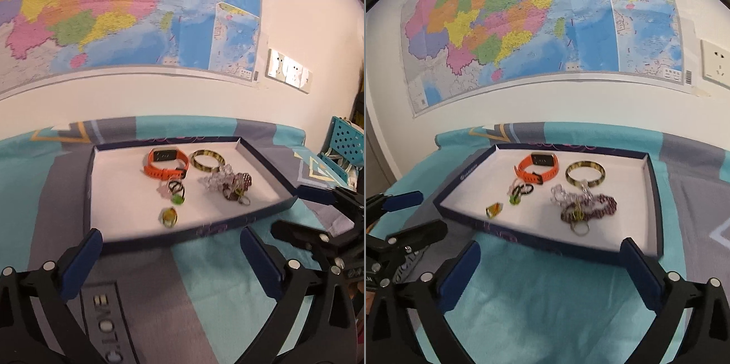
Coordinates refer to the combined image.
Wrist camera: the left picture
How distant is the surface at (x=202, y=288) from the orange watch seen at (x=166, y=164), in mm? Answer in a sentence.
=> A straight line from the orange watch seen at (x=166, y=164) to the surface at (x=202, y=288) would be 201 mm long.
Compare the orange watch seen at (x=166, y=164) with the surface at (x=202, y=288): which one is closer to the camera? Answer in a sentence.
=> When the orange watch seen at (x=166, y=164) and the surface at (x=202, y=288) are compared by distance to the camera, the closer is the surface at (x=202, y=288).
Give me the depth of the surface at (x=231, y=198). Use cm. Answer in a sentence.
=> Looking through the camera, the surface at (x=231, y=198) is about 24.3 cm away.
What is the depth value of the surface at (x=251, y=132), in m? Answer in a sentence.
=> The camera sees the surface at (x=251, y=132) at a depth of 0.449 m.
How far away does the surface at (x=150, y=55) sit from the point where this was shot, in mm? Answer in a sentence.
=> The z-distance from the camera to the surface at (x=150, y=55) is 270 mm.
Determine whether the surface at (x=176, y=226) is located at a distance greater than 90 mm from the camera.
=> yes
